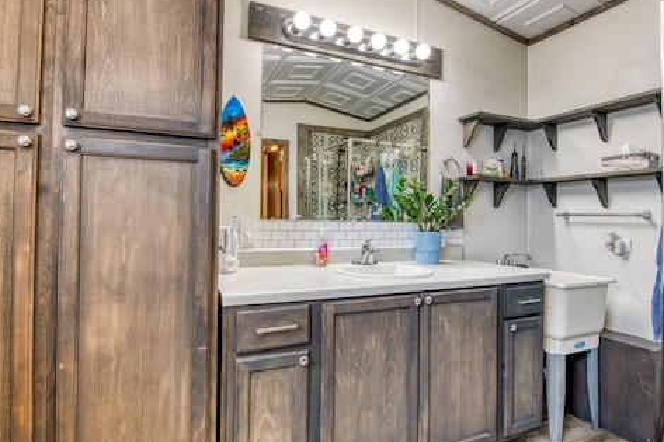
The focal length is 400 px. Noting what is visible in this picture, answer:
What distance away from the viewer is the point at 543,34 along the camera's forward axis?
114 inches

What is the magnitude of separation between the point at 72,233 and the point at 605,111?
9.40 feet

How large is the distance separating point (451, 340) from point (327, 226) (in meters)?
0.89

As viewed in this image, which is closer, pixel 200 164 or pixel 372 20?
pixel 200 164

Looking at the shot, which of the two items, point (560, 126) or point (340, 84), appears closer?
point (340, 84)

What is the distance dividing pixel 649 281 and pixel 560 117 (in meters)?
1.11

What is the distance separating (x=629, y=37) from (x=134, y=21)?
8.89 feet

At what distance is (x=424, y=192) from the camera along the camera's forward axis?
8.34 feet

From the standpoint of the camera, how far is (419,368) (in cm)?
173

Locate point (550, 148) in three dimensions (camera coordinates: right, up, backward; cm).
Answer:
(155, 52, -286)

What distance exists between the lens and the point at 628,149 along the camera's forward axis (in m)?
2.33

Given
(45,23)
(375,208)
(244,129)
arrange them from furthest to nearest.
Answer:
(375,208), (244,129), (45,23)

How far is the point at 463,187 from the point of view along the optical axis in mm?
2701

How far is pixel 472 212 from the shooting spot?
2.76 metres

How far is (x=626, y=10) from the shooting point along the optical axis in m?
2.42

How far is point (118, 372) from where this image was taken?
4.10 feet

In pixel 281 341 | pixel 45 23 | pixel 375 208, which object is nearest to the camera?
pixel 45 23

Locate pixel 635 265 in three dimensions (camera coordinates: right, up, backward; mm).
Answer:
(1784, -261, -2408)

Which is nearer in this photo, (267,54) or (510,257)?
(267,54)

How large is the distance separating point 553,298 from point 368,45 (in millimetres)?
1725

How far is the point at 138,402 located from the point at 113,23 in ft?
3.86

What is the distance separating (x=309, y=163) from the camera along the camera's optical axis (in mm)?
2222

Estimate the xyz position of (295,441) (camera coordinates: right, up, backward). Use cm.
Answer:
(-13, -81, -150)
